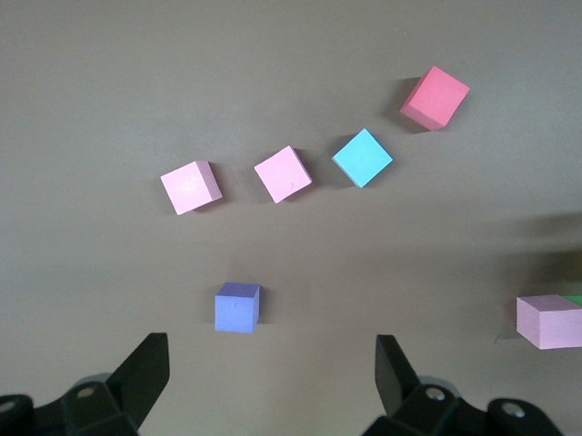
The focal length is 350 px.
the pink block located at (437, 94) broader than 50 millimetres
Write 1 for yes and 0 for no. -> 1
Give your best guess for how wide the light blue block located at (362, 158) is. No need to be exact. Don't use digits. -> Sixty-one millimetres.
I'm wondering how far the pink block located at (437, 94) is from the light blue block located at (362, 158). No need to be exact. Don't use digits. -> One hundred thirty-one millimetres.
